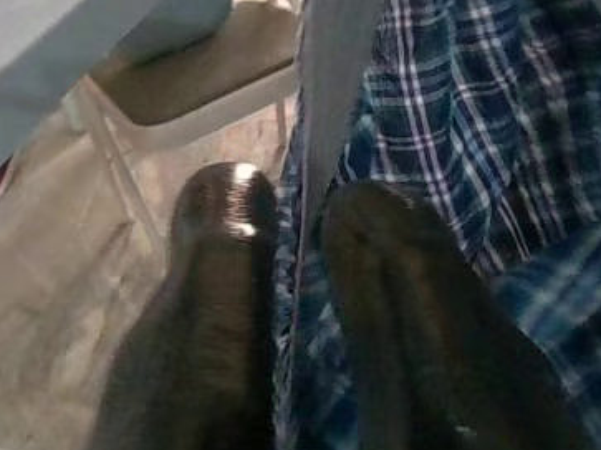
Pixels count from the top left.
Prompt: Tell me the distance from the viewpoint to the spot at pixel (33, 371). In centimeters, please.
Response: From the viewpoint of this photo, the spot at pixel (33, 371) is 112.9 cm away.

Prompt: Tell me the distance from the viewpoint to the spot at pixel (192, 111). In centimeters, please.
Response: From the viewpoint of this photo, the spot at pixel (192, 111) is 92.0 cm away.

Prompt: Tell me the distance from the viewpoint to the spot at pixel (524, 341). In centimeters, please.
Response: From the viewpoint of this photo, the spot at pixel (524, 341) is 7.0 cm away.

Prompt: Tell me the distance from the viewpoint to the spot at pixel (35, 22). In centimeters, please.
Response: From the viewpoint of this photo, the spot at pixel (35, 22) is 37.5 cm away.

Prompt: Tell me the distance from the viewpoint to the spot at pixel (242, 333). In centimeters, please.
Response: From the viewpoint of this photo, the spot at pixel (242, 333) is 6.7 cm away.

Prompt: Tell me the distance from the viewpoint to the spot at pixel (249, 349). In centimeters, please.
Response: From the viewpoint of this photo, the spot at pixel (249, 349) is 6.6 cm away.

